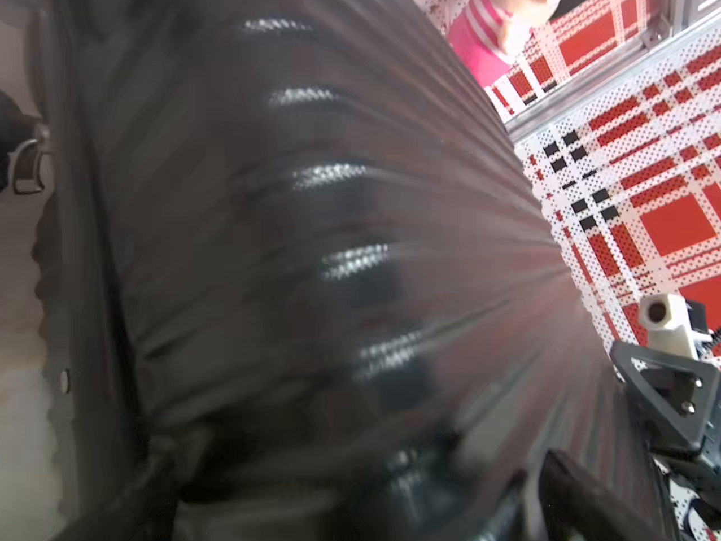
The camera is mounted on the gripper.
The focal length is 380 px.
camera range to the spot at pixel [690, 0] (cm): 47.0
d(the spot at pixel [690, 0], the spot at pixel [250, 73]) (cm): 64.2
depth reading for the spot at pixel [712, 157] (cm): 54.5
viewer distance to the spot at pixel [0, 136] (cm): 19.1
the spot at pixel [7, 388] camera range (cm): 19.2
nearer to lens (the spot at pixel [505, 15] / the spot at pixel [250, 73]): spot at pixel [250, 73]
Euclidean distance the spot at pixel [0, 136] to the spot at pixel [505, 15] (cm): 38.2
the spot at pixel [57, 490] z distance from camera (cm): 19.4
